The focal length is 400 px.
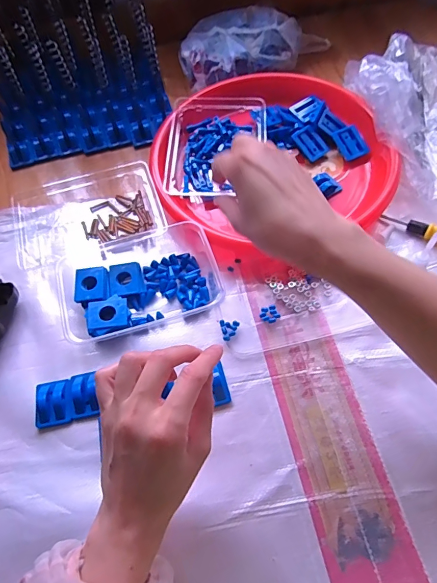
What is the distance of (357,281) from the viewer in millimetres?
292

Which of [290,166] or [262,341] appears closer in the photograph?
[290,166]

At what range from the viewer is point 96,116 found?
603mm

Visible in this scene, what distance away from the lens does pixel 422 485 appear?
34.5 cm

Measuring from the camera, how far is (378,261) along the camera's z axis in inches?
11.45

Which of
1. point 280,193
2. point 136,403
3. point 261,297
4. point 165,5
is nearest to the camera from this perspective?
point 136,403

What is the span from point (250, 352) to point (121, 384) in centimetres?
16.6

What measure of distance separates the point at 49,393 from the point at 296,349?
0.252 meters

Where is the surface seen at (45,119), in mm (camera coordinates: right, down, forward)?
(-258, -255, 605)

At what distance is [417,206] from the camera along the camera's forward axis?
1.633 feet

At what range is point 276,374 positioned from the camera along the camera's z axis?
15.83 inches

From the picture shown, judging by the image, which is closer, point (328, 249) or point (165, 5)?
point (328, 249)

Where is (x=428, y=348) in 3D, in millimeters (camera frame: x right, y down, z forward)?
(158, 43, 304)

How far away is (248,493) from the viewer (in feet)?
1.128

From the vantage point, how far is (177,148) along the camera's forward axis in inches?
20.81

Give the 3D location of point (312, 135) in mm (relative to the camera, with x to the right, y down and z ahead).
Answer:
(125, -206, 546)

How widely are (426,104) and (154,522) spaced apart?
57.3 cm

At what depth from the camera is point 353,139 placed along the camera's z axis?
0.542 meters

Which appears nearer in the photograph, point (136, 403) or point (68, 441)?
point (136, 403)

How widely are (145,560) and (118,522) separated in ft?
0.108

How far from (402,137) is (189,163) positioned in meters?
0.260

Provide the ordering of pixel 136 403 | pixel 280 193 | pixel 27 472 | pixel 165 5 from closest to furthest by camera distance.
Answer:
1. pixel 136 403
2. pixel 280 193
3. pixel 27 472
4. pixel 165 5

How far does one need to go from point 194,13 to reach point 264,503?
76.9 cm
